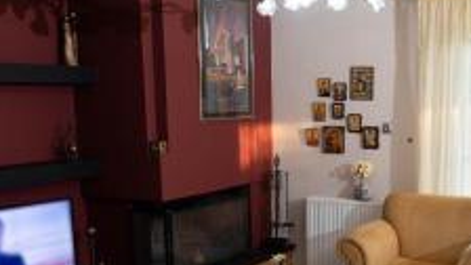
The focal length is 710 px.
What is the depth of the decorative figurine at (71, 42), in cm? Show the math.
Endpoints: (69, 12), (71, 66)
Actual size ≈ 36.4 cm
Size in pixels = √((71 - 69)² + (66 - 12)²) = 54 px
Distance = focal length · actual size / size in pixels = 710 · 36.4 / 54 = 478.6 cm
